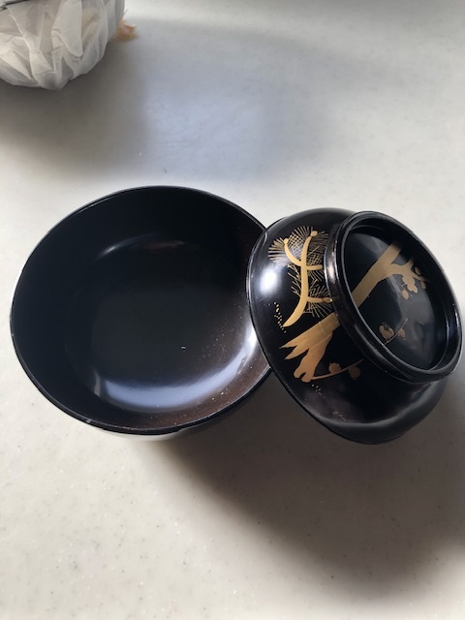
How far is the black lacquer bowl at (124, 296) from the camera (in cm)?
24.7
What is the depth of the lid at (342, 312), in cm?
23.0
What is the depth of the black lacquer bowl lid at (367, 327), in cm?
23.0
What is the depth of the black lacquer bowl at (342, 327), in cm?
23.0
